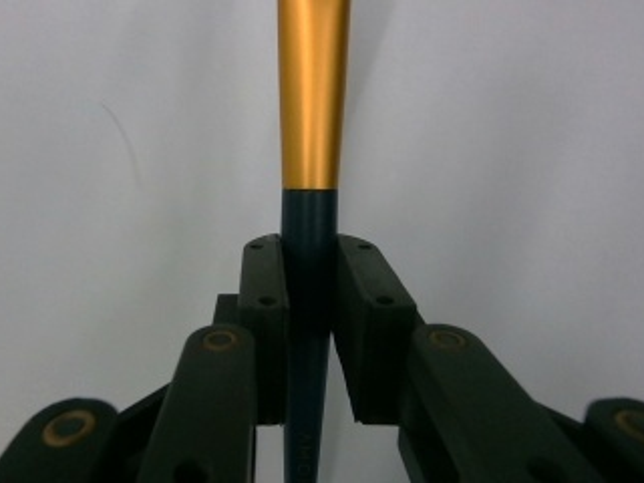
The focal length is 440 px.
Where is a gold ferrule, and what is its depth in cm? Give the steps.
Location: (308, 117)
Edges: (280, 94), (343, 94)
Apparent size = 343 − 280 = 63 px
True size ≈ 1.2 cm
Distance from the camera = focal length × true size / apparent size = 440 × 1.2 / 63 = 8.4 cm
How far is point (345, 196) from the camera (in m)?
0.15
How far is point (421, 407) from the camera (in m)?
0.07
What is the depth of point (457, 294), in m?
0.15
